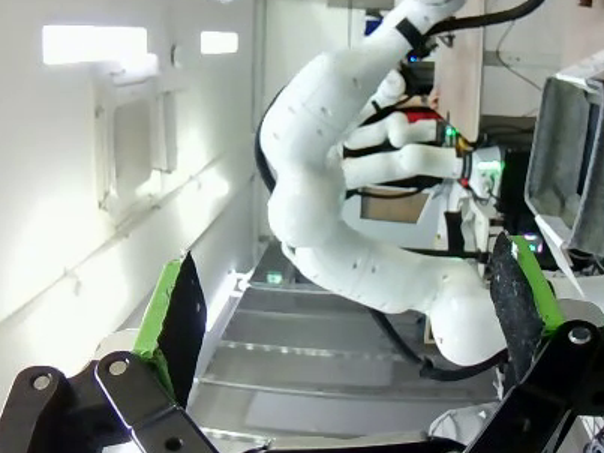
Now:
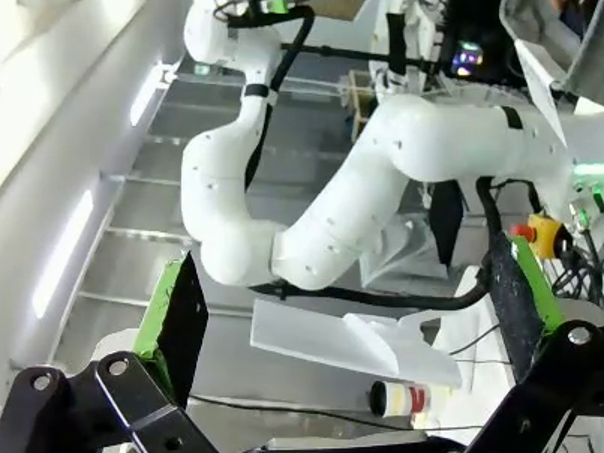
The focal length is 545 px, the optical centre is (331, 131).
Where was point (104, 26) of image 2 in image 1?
[180, 234]
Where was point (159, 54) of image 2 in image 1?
[233, 264]
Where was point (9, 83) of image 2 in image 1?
[89, 280]
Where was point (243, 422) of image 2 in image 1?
out of view
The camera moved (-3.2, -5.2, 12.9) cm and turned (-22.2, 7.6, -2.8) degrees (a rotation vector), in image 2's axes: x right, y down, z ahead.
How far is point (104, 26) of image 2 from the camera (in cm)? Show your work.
In image 1: (180, 234)
Lens distortion: too large to triangulate
Depth ≈ 329.9 cm
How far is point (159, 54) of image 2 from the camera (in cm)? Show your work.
In image 1: (233, 264)
Lens distortion: too large to triangulate
Depth ≈ 474.3 cm
